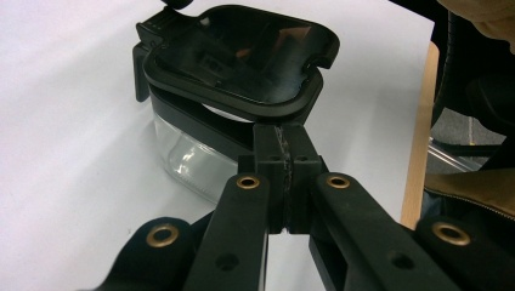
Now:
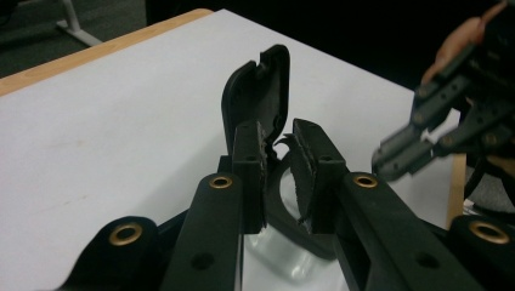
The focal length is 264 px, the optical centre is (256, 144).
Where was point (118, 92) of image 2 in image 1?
out of view
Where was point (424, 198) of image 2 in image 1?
[393, 114]
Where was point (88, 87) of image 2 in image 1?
out of view
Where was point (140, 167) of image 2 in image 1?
[13, 78]
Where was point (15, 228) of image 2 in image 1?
out of view
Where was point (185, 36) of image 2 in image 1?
out of view
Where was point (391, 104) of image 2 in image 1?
[360, 14]
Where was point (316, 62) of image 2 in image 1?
out of view
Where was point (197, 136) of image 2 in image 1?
[106, 41]
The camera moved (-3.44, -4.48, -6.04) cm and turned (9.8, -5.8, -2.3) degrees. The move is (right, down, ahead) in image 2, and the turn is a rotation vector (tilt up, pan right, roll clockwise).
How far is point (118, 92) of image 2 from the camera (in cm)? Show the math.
Match in image 1: out of view, so can't triangulate
Depth by eye ≈ 34.2 cm
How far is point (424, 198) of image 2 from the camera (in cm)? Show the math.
Match in image 1: (393, 114)
Lens distortion: small
Without the rotation = (393, 114) rotated by (-9.8, 5.8, 2.3) degrees = (429, 165)
Disparity in y = 165 − 198 = -33 px
Pixels from centre = 165 − 144 = 21 px
Depth = (focal length × move down − pixels from centre × move ahead) / disparity = (264 × (-4.48) − 21 × (-6.04)) / (-33) = (-1182.72 − (-126.84)) / (-33) = -1055.88 / (-33) = 32.0 cm
